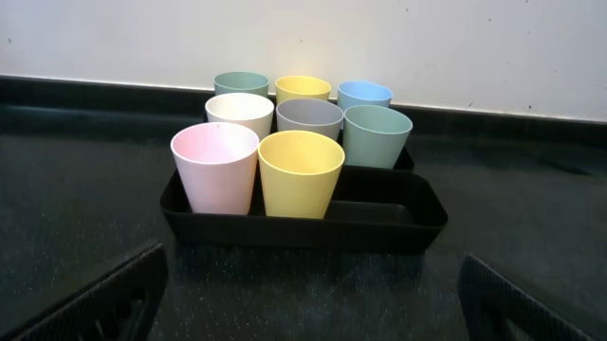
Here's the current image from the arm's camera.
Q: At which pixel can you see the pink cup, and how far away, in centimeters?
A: (x=215, y=168), 24 centimetres
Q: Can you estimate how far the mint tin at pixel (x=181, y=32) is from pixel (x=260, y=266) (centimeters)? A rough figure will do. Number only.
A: can't see any mint tin
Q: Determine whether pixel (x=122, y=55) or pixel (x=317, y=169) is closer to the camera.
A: pixel (x=317, y=169)
